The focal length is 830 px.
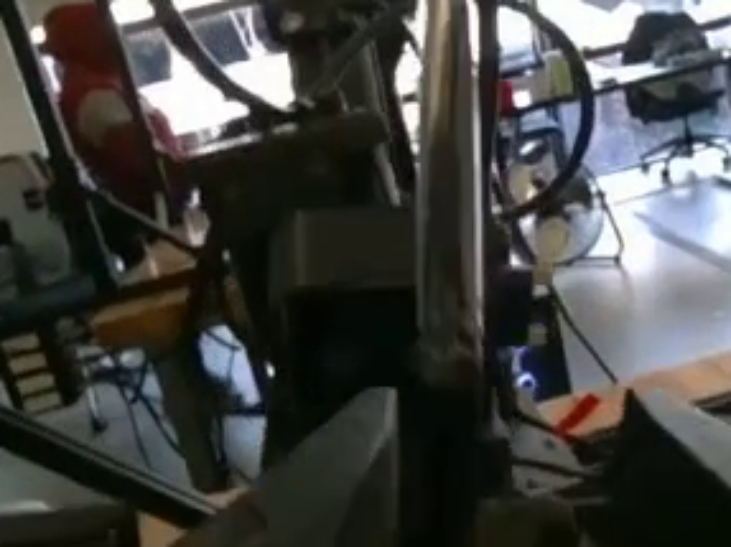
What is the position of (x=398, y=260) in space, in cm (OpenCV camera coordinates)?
(0.8, -0.3, 19.5)

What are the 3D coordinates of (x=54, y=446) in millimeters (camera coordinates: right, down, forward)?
(-202, 114, 565)

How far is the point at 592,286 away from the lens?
3.488m

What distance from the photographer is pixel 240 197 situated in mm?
241

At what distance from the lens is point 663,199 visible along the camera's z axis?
457.6 centimetres

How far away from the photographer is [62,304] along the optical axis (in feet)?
5.706

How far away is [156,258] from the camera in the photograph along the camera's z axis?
76.74 inches

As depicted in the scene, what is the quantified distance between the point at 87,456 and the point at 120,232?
1372mm

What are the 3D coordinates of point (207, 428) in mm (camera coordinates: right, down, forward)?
(-314, 315, 1712)

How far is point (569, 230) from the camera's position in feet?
13.204

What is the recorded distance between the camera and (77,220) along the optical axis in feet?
5.883

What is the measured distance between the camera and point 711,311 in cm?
291.7

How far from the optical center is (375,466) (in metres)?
0.086
